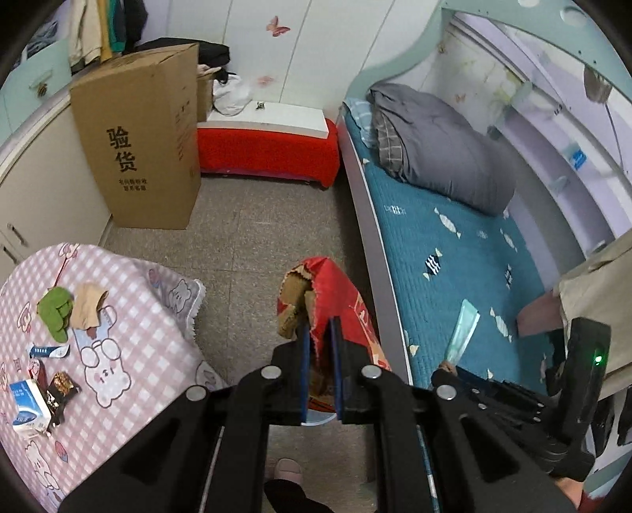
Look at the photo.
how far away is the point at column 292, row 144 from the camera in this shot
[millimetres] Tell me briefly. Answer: Roughly 1134 millimeters from the viewpoint.
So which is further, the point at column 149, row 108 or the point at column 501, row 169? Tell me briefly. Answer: My answer is the point at column 501, row 169.
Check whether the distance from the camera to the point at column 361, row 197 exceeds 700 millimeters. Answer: yes
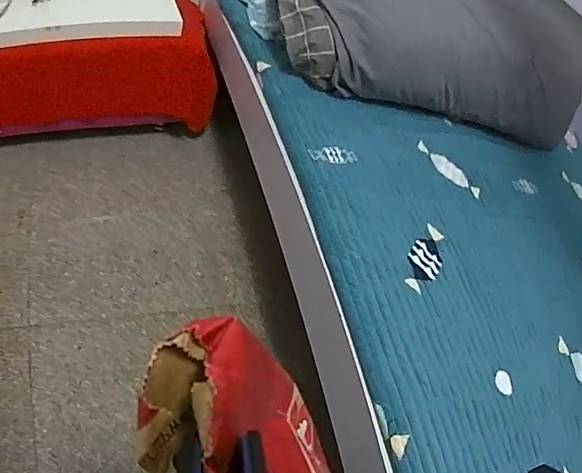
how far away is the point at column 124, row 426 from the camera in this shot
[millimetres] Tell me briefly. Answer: Roughly 855 millimeters from the viewpoint.
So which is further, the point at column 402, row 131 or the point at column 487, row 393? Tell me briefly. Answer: My answer is the point at column 402, row 131.
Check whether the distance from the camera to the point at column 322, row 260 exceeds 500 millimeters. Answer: yes
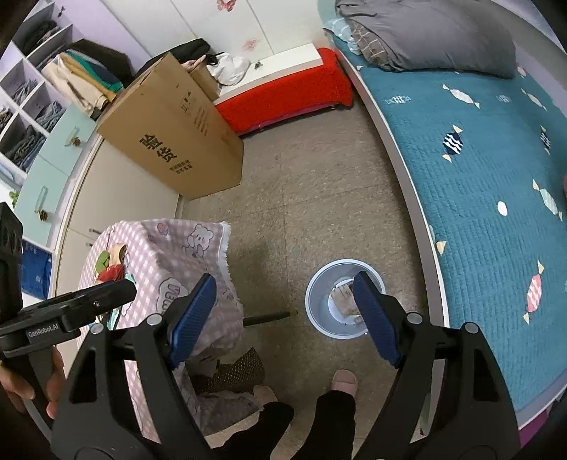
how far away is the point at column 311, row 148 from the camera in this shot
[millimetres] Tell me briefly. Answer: Roughly 1210 millimeters from the viewpoint.
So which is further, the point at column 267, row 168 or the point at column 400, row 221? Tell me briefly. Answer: My answer is the point at column 267, row 168.
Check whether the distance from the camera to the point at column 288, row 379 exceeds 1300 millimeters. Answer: no
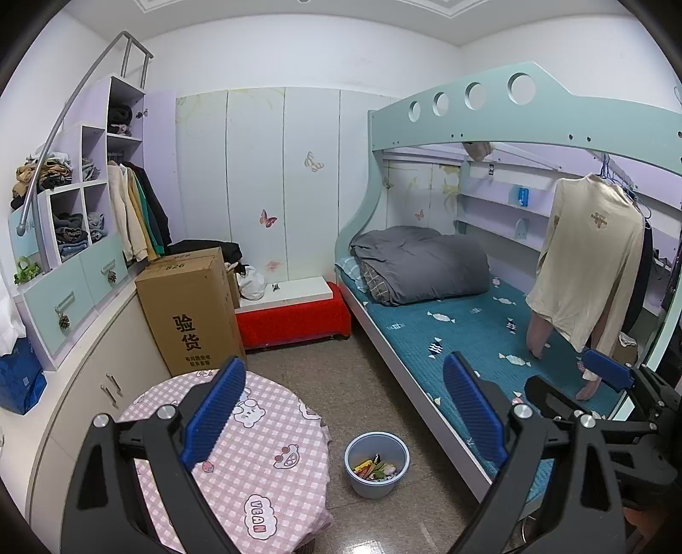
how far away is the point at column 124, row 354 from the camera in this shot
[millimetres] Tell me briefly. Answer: Roughly 822 millimeters from the viewpoint.
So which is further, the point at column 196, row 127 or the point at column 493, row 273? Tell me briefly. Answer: My answer is the point at column 493, row 273.
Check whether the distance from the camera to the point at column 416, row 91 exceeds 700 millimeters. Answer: yes
